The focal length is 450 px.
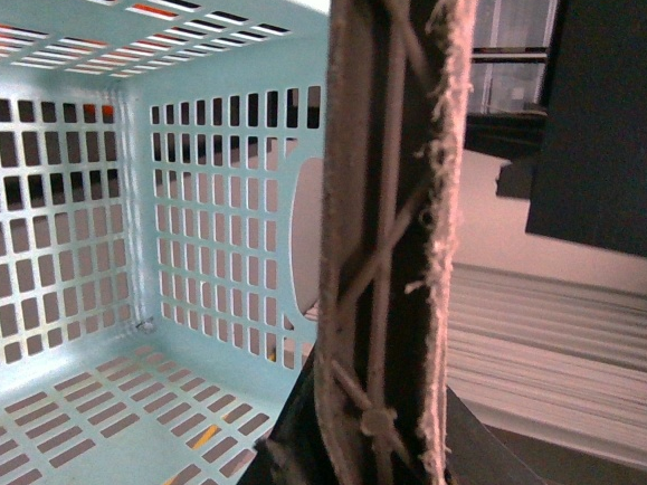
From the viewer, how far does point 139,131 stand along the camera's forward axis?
0.337m

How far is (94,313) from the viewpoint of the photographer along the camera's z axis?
34.8 cm

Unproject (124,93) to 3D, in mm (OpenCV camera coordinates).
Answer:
(-149, -111, 327)

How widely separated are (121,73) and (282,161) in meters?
0.136

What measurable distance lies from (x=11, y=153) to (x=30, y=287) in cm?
9.6

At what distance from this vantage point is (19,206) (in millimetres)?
297

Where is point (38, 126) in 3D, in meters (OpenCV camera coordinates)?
(-0.188, -0.076, 0.288)

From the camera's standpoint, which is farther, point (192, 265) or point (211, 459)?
point (192, 265)

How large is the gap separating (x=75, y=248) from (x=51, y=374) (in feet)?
0.312

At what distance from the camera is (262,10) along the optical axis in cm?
18.8

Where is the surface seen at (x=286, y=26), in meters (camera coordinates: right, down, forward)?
(-0.018, -0.102, 0.210)

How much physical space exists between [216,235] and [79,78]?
14.4cm

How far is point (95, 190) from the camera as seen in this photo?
1.100 ft

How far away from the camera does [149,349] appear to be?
14.57 inches

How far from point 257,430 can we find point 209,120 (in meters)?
0.215

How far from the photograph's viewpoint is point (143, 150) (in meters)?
0.341

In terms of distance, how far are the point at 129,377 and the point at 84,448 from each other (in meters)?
0.071

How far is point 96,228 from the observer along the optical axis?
1.119 ft

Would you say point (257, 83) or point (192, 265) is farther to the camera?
point (192, 265)

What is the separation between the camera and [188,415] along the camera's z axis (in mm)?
303
